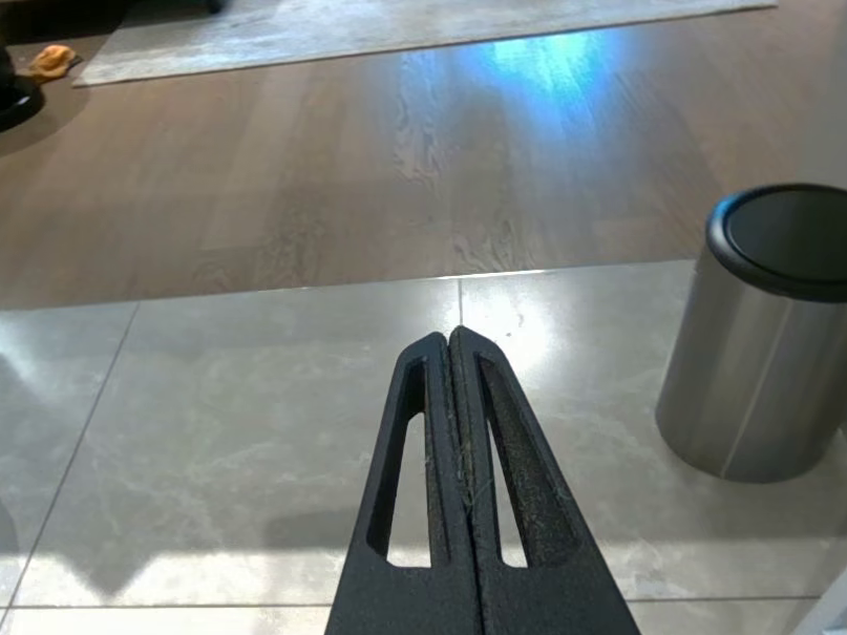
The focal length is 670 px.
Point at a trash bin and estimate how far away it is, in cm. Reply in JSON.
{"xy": [809, 258], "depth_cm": 68.0}
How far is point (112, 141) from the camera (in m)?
1.606
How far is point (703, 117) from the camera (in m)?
1.380
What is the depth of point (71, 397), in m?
1.068
